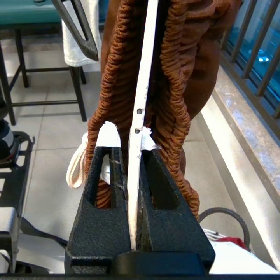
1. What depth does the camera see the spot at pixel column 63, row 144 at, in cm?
124.6 centimeters.
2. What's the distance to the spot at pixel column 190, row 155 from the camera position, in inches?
49.6 inches.
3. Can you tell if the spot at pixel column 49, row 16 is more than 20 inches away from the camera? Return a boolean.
True
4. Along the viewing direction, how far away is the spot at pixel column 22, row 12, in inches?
35.8 inches.
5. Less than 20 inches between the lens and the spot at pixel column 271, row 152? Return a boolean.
False
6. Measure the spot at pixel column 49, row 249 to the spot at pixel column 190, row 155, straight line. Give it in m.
0.818 meters.
